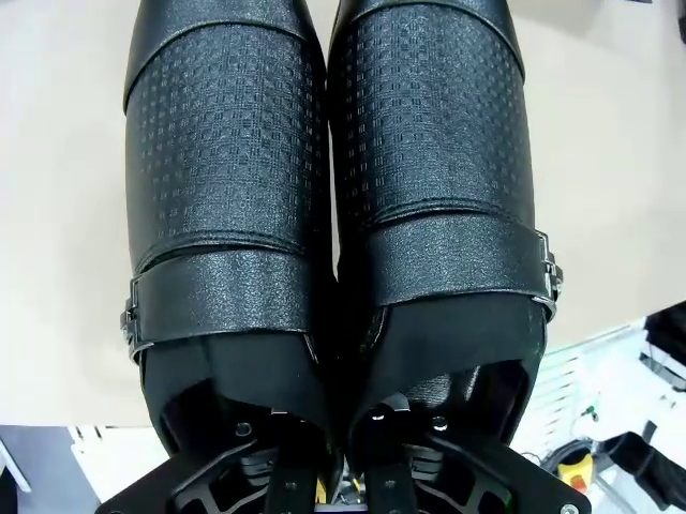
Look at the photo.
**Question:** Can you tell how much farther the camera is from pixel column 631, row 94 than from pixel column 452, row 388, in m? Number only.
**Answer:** 0.21

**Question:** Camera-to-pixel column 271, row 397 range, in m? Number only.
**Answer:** 0.10

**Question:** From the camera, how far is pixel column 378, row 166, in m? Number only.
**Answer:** 0.11

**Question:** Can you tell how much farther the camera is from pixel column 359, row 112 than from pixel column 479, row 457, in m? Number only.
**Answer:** 0.03

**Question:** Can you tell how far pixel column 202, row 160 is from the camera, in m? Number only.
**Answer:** 0.10

